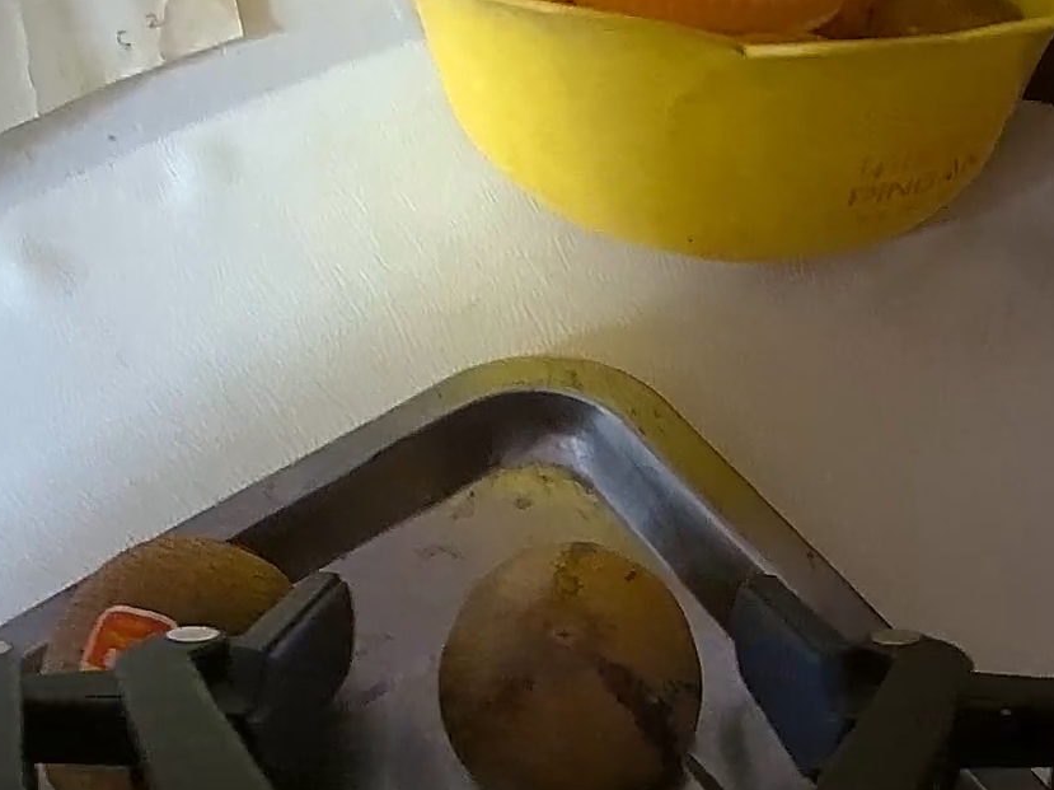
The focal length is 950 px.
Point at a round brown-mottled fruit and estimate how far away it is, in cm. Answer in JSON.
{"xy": [571, 669], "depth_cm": 14.7}
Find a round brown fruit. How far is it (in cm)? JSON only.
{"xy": [176, 578], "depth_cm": 15.4}
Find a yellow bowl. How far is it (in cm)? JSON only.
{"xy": [663, 135], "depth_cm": 19.7}
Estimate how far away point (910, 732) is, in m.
0.074
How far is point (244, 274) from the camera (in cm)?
26.9
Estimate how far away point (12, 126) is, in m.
0.281
